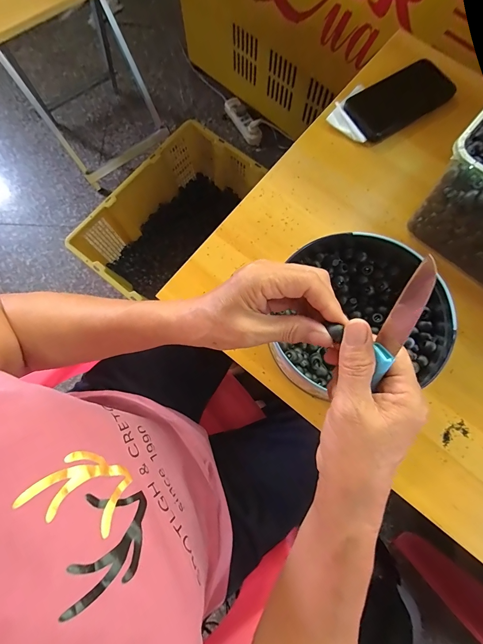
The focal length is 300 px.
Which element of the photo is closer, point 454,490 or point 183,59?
point 454,490

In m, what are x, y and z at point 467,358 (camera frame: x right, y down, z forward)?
(0.285, 0.047, 0.380)

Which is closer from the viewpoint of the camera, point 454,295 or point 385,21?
point 454,295

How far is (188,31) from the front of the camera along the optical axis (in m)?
1.089

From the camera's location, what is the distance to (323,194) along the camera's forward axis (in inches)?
16.90

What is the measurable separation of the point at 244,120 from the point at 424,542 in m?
1.349

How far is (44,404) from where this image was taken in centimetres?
20.7

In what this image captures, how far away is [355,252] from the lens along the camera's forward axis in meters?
0.371

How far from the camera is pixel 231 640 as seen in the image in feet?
1.170

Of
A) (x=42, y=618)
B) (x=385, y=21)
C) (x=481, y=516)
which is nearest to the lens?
(x=42, y=618)

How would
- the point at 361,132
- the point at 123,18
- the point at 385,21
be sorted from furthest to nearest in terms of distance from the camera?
the point at 123,18 → the point at 385,21 → the point at 361,132

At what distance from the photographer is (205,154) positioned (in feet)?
2.909

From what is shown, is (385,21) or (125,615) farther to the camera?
(385,21)

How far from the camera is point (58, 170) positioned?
104.0 centimetres

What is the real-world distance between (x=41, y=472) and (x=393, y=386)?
23.3 centimetres

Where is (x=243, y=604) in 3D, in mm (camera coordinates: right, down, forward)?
(3, 370, 394)

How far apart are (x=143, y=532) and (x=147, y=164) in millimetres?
809

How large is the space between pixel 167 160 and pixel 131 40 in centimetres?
67.7

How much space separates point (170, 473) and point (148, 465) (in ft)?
0.099

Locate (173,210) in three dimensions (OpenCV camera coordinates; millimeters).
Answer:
(-207, -339, 919)

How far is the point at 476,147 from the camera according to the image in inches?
14.15

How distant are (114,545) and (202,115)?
1.223 metres

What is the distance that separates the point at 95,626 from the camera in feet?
0.508
